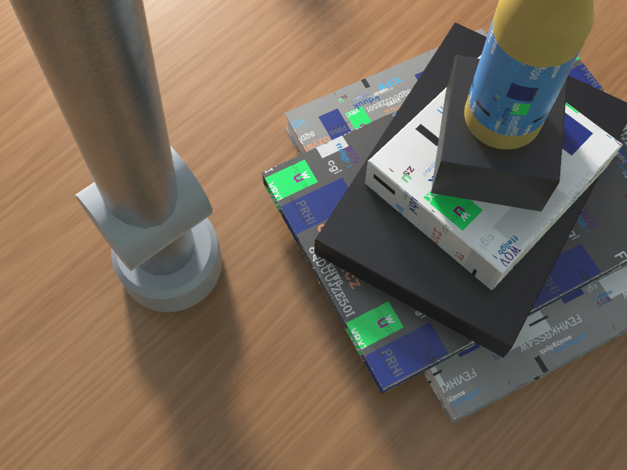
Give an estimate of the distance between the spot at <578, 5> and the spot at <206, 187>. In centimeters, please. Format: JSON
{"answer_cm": 31.0}
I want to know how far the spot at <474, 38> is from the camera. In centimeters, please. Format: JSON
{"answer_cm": 56.3}
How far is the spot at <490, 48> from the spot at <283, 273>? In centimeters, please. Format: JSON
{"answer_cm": 23.0}
